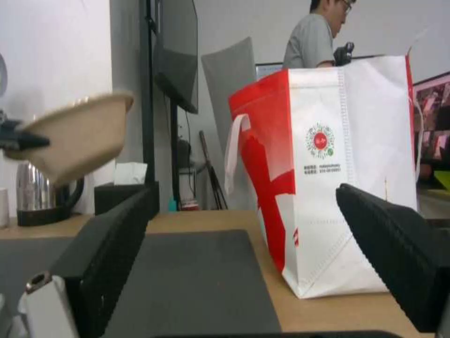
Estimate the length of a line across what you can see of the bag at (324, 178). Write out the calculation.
Real size ≈ 33.3 cm
Edge pixels: (225, 185), (414, 173)
Size in pixels = √((414 - 225)² + (185 - 173)²) = 189 px
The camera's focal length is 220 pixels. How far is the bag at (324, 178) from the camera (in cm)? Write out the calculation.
Distance = focal length × real size / size in pixels = 220 × 33.3 / 189 = 38.8 cm
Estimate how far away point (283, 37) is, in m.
2.778
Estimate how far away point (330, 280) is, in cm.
37.5
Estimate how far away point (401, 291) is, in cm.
8.4
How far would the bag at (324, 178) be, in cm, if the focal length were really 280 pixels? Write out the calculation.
Distance = focal length × real size / size in pixels = 280 × 33.3 / 189 = 49.3 cm
